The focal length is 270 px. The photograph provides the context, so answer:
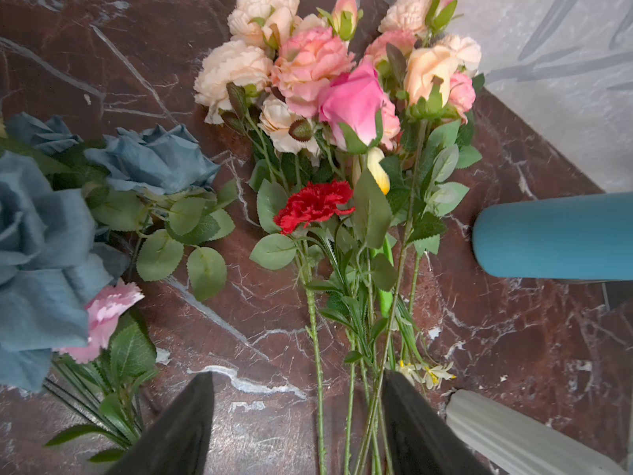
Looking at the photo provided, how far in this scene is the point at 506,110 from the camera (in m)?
0.467

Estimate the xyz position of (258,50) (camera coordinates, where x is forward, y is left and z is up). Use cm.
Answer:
(22.3, 5.0, 15.0)

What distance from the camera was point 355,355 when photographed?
251mm

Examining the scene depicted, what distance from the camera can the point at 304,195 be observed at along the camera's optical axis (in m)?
0.212

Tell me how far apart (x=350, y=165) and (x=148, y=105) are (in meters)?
0.197

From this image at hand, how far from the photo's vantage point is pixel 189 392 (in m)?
0.079

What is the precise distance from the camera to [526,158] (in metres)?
0.482

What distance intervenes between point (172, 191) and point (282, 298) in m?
0.148

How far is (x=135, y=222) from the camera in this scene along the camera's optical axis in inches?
7.74

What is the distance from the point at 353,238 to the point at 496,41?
382 millimetres

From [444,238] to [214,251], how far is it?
31.4cm

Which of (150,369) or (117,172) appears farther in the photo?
(150,369)

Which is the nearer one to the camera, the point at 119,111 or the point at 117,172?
the point at 117,172

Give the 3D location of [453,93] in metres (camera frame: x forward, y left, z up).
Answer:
(0.293, -0.144, 0.144)

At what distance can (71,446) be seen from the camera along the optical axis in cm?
20.1

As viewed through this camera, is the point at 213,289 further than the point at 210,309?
No

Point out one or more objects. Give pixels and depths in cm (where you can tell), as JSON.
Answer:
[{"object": "red carnation", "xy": [312, 205], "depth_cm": 21.5}, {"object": "yellow bud", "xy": [379, 168]}]

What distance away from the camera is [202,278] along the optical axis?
0.771 ft
